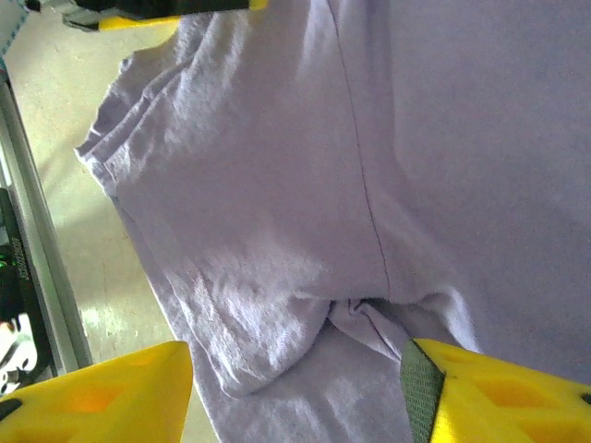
1. camera to point x=185, y=168 longer than camera to point x=215, y=424?
[A] Yes
[B] No
[A]
2. What is the distance between the camera and point x=365, y=244?
[A] 83 mm
[B] 155 mm
[C] 44 mm
[D] 290 mm
[B]
3. What depth would a depth sensor at the camera report for point x=271, y=224?
[A] 99 mm
[B] 184 mm
[C] 29 mm
[D] 54 mm
[B]
4. Find the distance between point x=102, y=331 and the camera.
[A] 433 mm
[B] 1330 mm
[C] 247 mm
[D] 759 mm
[C]
